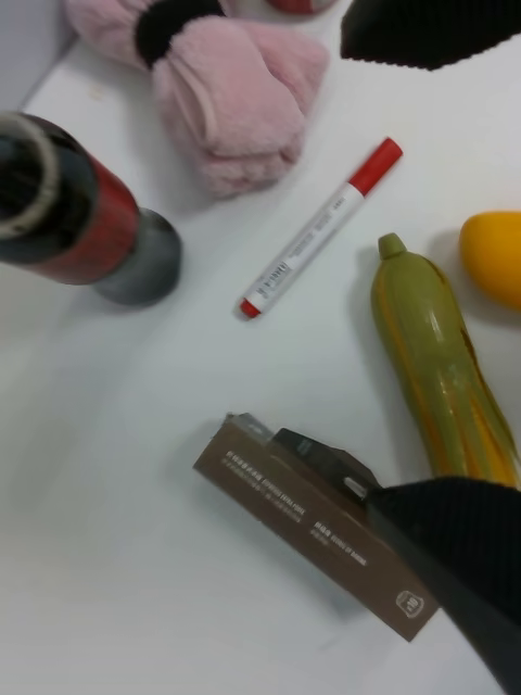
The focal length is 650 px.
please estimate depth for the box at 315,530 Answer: ~35 cm.
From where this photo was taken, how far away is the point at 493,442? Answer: ~38 cm.
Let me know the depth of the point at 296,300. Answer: ~43 cm.
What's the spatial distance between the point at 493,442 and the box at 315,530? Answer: ~11 cm.
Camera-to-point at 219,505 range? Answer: ~43 cm.
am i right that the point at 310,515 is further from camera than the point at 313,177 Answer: No.
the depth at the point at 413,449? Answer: ~41 cm.
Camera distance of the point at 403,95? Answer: ~44 cm.
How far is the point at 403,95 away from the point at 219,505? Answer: ~30 cm.
